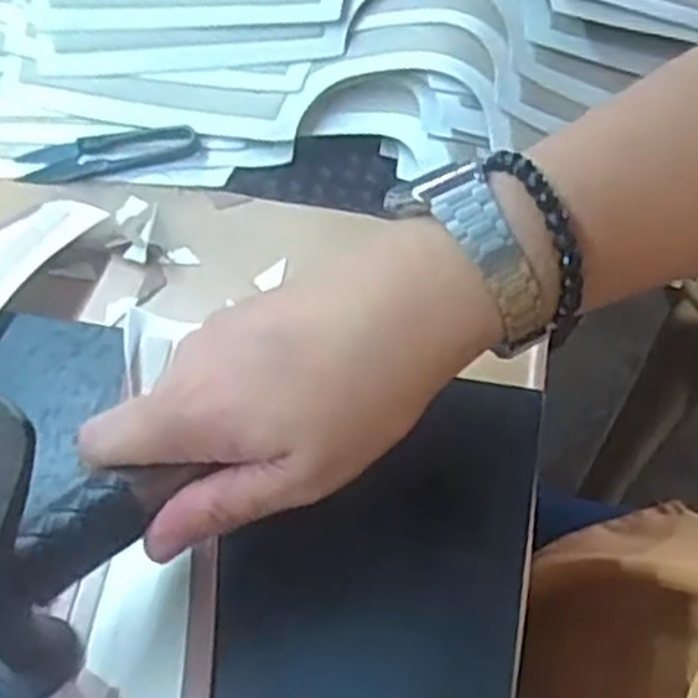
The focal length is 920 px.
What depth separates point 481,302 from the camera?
28.9cm

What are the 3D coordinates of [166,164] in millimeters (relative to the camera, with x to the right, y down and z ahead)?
(-98, -99, 496)

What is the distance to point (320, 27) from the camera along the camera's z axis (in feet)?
1.594

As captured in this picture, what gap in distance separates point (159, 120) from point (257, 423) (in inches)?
10.88

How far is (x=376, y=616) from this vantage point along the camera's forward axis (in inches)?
13.05

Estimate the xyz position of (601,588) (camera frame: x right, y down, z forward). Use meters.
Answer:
(0.125, 0.119, 0.450)

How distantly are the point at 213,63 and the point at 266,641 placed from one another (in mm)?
315

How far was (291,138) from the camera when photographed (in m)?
0.496

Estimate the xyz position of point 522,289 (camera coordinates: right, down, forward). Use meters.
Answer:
(0.055, -0.019, 0.290)

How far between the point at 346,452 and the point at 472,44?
0.884 ft

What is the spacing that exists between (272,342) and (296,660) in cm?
11.5

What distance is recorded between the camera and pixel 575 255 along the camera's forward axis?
28.8cm

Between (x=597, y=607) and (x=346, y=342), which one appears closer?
(x=346, y=342)

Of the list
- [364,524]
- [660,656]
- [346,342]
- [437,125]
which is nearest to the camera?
[346,342]

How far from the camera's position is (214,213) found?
0.485 metres

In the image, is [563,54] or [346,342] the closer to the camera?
[346,342]

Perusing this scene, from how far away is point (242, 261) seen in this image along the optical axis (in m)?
0.468

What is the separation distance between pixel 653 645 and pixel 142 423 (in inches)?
11.01

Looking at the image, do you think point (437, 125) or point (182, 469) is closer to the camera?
point (182, 469)

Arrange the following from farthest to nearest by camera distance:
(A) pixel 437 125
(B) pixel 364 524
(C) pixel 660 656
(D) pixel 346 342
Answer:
(A) pixel 437 125, (C) pixel 660 656, (B) pixel 364 524, (D) pixel 346 342

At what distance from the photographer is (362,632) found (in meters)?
0.328

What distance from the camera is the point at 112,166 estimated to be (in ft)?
1.631

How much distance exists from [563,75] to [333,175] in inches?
5.17
